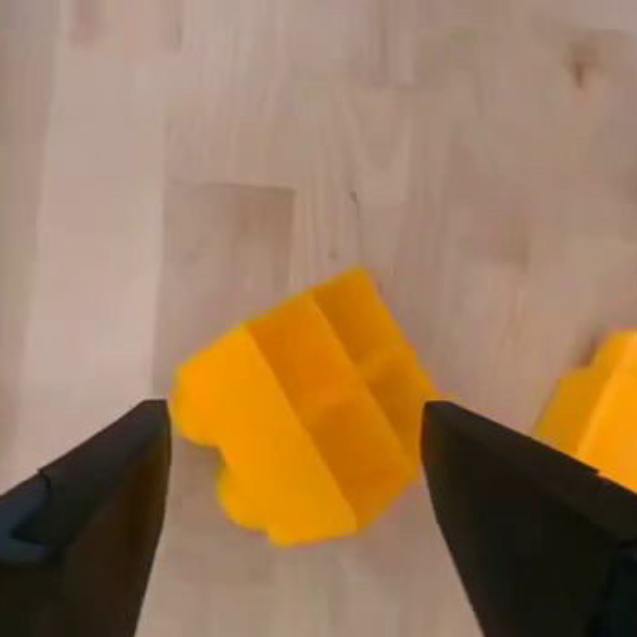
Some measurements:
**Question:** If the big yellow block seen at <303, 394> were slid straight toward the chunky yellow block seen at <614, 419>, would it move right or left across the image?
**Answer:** right

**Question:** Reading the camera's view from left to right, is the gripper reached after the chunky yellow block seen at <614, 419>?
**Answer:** no

